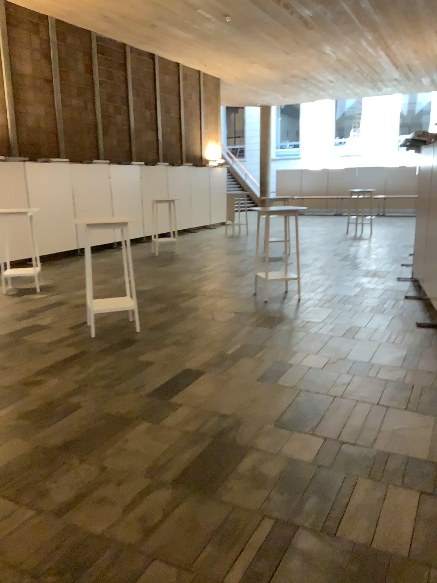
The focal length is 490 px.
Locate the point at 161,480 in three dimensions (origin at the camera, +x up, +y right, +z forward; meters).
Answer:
(-1.03, -0.30, 2.57)

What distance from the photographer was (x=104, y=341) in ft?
15.5

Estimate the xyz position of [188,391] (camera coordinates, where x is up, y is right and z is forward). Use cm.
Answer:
(-80, -21, 364)

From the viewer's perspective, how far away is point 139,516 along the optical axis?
2.30 m

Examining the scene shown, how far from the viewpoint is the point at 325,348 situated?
4547 millimetres

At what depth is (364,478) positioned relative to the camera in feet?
8.44

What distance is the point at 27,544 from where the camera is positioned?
7.00 feet

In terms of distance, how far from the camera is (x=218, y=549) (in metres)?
2.09

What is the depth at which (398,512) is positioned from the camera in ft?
7.61

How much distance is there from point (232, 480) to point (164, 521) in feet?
1.48

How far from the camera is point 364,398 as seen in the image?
138 inches

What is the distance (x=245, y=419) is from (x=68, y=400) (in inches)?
50.8

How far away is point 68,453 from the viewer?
2.82 meters

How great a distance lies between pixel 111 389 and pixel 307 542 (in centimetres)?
199

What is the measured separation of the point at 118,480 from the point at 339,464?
1.21 metres

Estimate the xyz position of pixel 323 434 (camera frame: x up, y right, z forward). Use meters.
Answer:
(-0.93, 0.65, 3.01)

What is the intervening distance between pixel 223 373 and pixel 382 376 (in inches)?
50.4
